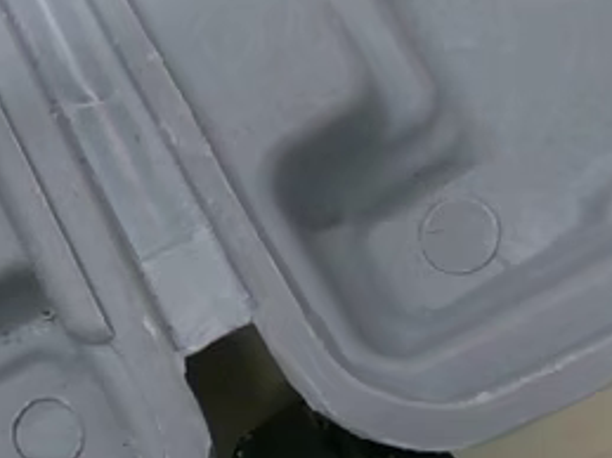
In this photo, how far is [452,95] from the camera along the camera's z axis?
0.320ft

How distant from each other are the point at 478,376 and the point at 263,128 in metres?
0.030

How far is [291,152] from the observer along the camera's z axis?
0.088 m

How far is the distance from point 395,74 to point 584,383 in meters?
0.035

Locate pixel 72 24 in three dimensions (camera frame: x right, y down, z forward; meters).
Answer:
(-0.023, -0.019, 0.091)

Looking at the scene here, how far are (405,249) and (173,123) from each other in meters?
0.026

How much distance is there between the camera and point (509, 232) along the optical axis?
9.4cm

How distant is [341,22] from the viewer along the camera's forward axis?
0.094 metres

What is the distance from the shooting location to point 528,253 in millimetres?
93

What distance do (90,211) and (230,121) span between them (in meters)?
0.015

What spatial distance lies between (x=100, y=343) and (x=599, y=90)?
0.056 m

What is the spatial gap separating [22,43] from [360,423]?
49mm

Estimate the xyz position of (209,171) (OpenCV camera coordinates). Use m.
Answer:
(-0.009, -0.005, 0.086)

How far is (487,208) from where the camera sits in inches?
3.74

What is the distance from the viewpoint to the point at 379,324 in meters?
0.088

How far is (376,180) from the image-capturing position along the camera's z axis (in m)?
0.094

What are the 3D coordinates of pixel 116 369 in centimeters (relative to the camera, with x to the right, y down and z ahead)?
(-1.8, 1.3, 8.5)

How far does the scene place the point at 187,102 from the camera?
8.9 cm
